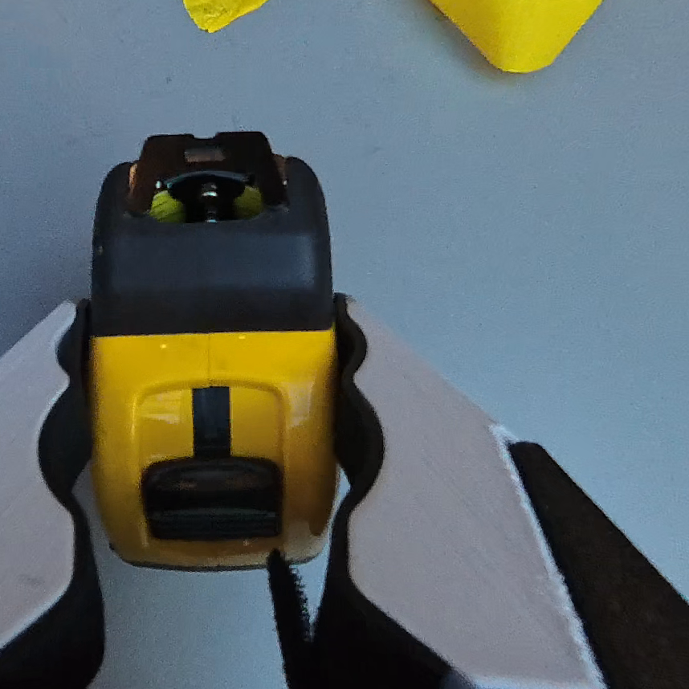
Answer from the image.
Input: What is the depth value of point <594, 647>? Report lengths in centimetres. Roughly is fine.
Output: 7 centimetres
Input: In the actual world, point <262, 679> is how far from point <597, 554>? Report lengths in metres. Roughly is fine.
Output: 0.13 metres
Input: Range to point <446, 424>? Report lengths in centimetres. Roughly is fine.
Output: 10 centimetres
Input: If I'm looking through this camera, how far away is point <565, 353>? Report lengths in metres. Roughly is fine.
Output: 0.25 metres
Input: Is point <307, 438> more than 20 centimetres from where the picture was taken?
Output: nope
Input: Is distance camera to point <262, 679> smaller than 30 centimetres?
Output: yep
